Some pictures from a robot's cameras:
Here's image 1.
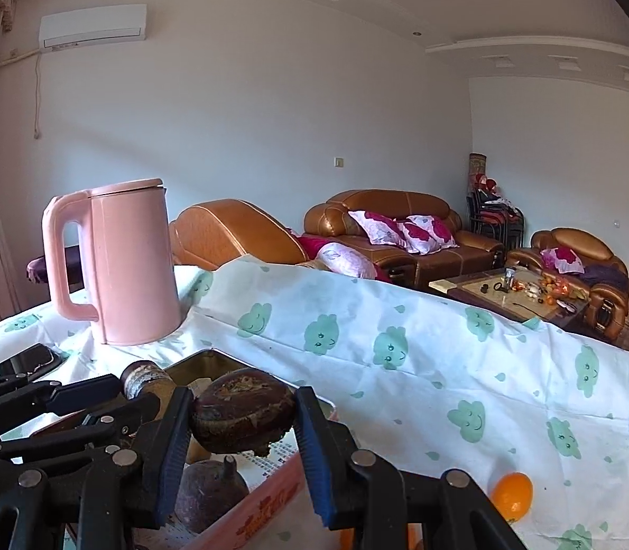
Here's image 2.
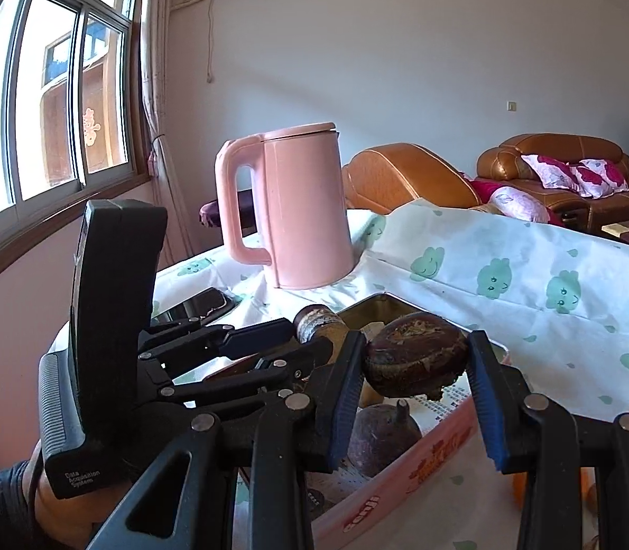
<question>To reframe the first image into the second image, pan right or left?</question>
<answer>Left</answer>
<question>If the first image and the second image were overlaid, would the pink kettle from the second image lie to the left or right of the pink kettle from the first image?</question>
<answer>Right</answer>
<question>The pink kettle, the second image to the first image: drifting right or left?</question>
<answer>Left</answer>
